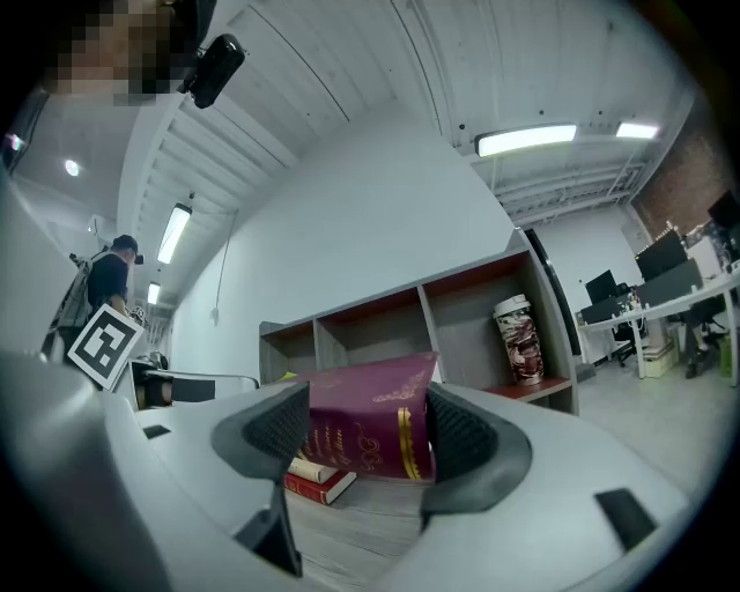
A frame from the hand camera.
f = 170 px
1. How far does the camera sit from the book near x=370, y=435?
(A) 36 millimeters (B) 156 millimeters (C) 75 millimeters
(C) 75 millimeters
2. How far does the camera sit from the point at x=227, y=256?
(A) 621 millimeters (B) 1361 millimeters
(B) 1361 millimeters
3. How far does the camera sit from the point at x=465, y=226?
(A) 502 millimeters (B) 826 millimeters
(A) 502 millimeters
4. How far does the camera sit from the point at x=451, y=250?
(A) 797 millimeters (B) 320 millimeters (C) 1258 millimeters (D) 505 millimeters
(D) 505 millimeters
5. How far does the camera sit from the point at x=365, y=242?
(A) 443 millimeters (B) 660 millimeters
(B) 660 millimeters
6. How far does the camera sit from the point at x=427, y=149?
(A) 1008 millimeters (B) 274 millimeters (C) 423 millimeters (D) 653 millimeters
(D) 653 millimeters
